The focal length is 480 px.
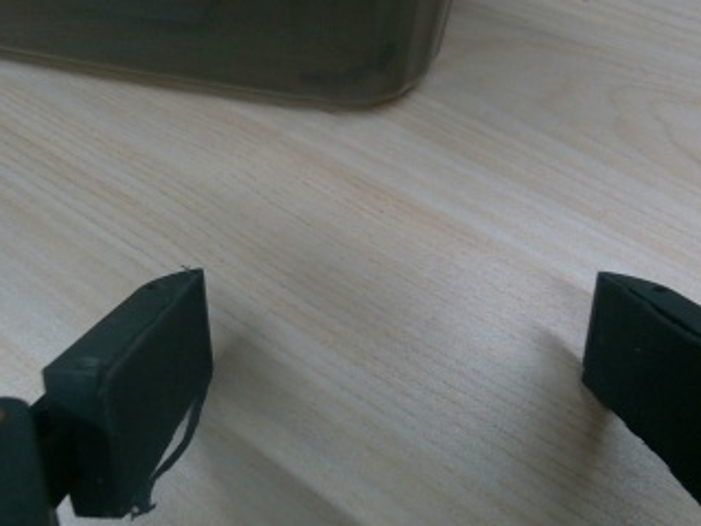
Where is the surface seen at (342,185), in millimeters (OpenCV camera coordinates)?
(-2, -21, 126)

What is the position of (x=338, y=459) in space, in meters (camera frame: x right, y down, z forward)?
(-0.002, 0.039, 0.093)

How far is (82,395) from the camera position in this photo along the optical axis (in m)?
0.058

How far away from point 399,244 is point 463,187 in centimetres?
2.5

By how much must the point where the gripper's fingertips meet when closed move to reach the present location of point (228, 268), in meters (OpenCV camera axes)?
(-0.039, -0.007, 0.002)

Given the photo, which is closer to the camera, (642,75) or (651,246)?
(651,246)

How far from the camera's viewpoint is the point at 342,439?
0.095 m

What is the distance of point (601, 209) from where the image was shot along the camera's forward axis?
0.123 metres

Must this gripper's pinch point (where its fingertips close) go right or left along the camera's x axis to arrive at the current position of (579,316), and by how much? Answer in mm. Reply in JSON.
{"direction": "right", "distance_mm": 42}

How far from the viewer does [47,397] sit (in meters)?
0.059

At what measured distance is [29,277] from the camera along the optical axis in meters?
0.113

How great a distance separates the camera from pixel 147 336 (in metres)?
0.067

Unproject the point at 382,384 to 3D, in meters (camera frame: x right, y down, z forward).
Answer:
(0.007, 0.026, 0.101)

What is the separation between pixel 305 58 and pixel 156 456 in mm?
115

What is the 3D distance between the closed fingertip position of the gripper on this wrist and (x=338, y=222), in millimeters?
24

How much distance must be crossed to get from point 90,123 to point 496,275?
120mm

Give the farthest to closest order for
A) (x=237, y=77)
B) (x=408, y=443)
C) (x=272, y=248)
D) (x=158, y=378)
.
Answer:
(x=237, y=77)
(x=272, y=248)
(x=408, y=443)
(x=158, y=378)

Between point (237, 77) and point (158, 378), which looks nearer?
point (158, 378)

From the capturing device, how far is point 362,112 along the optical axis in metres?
0.139

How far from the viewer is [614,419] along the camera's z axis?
0.319 ft

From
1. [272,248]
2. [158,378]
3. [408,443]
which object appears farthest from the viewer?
[272,248]

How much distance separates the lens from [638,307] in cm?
7.6

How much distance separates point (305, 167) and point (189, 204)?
0.032 meters

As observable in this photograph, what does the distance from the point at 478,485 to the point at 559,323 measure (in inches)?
1.60

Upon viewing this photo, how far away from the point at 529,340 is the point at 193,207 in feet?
0.288

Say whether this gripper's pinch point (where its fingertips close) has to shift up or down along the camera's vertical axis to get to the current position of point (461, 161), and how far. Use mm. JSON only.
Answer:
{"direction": "up", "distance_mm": 37}

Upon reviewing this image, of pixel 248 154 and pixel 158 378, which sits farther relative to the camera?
pixel 248 154
